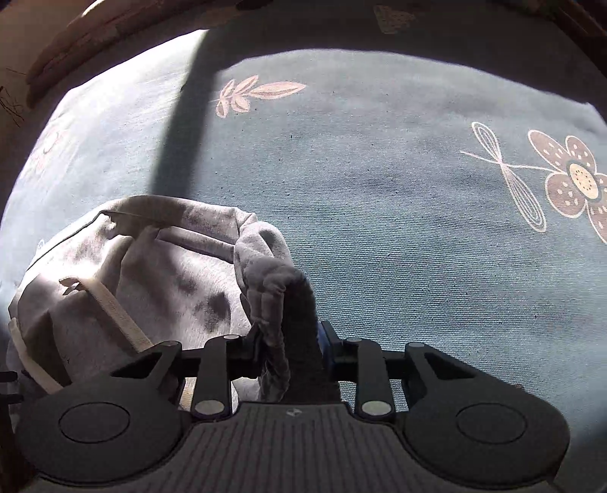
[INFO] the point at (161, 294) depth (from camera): 7.2 in
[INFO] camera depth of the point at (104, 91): 15.0 in
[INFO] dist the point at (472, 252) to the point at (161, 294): 8.7 in
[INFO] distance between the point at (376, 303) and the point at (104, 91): 23.2 in
